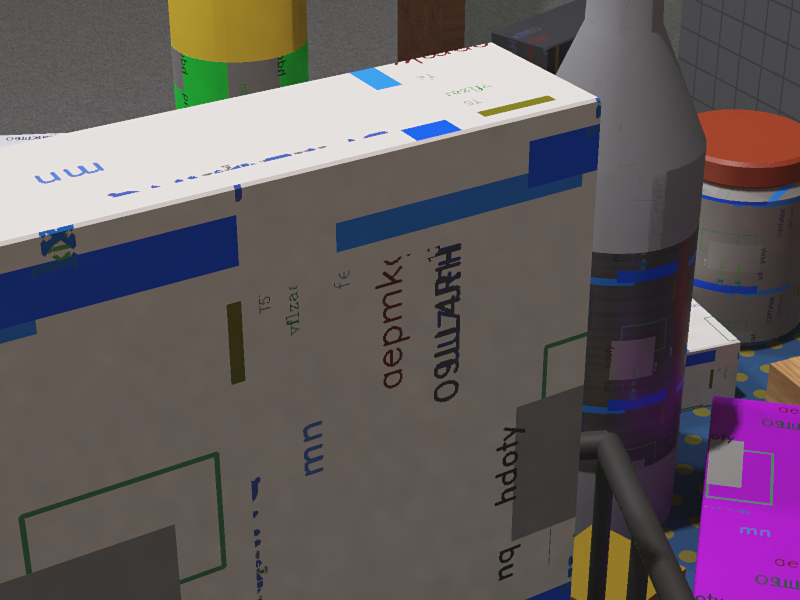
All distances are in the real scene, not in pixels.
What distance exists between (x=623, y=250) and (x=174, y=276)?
311mm

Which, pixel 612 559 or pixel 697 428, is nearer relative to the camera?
pixel 612 559

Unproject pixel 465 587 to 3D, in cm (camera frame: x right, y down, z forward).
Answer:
(2.0, 8.8, 49.2)

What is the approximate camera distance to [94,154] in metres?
0.404

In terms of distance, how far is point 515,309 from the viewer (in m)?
0.454

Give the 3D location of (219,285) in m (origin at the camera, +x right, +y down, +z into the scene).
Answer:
(-0.045, -0.004, 0.397)

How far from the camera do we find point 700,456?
79.8 cm

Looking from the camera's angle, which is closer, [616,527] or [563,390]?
[563,390]

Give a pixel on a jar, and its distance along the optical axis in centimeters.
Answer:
(750, 224), 85.0 centimeters

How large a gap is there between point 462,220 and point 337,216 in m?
0.040

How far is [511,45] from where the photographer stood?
85.8cm

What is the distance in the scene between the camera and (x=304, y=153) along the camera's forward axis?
15.93 inches

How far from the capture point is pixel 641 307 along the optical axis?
0.677 metres

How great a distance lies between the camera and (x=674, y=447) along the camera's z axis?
73.5cm

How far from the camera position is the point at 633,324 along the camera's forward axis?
680 mm

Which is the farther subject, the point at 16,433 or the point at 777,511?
the point at 777,511

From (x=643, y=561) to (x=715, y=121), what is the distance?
1.394 ft

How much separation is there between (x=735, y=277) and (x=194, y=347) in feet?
1.707
